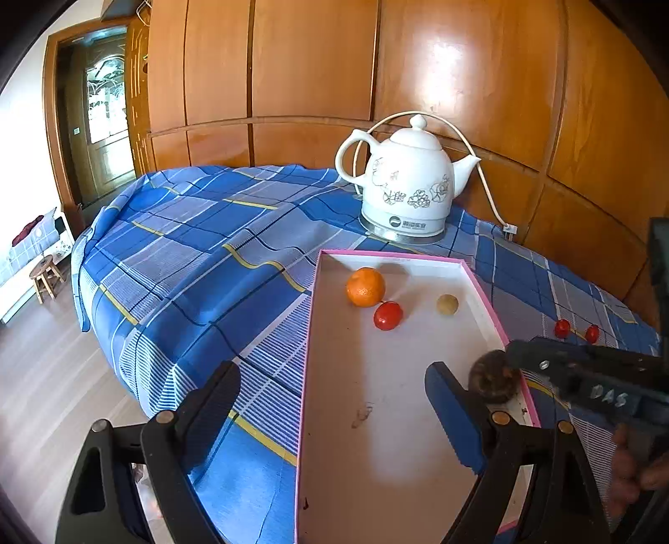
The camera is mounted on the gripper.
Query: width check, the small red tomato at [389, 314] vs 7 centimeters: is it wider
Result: no
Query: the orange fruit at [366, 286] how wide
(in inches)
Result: 1.6
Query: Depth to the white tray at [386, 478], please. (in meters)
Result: 0.145
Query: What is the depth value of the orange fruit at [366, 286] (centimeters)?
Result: 25.4
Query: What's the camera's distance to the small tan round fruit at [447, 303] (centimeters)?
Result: 25.9
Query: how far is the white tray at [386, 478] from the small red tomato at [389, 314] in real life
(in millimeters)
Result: 148
